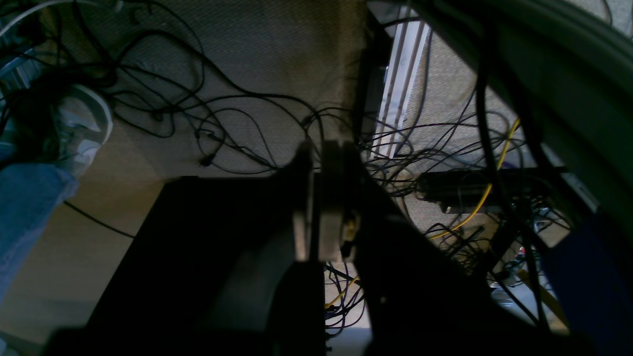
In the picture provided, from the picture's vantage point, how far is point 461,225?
104.5 centimetres

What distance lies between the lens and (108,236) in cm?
107.5

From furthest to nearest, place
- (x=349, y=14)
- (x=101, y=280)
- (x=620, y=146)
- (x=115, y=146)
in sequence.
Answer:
1. (x=101, y=280)
2. (x=115, y=146)
3. (x=349, y=14)
4. (x=620, y=146)

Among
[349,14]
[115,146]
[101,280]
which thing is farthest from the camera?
[101,280]

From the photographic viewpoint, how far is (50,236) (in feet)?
3.594

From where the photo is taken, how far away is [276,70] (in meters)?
0.619

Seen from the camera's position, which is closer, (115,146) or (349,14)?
(349,14)

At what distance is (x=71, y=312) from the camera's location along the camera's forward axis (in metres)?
1.563

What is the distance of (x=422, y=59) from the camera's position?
61.7cm

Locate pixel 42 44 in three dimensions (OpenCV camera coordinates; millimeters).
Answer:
(-595, -291, 605)

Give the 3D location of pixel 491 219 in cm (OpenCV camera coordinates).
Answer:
(65.9, 15.6, 103.0)

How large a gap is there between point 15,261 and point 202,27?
1.805ft

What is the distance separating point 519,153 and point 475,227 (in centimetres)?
37.2

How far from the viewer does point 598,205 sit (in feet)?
0.475

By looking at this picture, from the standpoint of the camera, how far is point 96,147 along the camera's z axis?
2.307ft

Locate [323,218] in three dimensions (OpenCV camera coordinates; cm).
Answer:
(0.3, 1.4, 9.5)

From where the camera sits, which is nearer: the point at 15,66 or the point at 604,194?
the point at 604,194

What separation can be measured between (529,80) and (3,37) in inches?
34.04

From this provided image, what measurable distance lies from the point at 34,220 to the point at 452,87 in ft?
3.038

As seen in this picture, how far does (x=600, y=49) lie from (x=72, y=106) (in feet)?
2.803

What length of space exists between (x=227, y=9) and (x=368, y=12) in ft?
0.897

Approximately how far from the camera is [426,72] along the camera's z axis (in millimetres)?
638

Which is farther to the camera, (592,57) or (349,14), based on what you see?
(349,14)
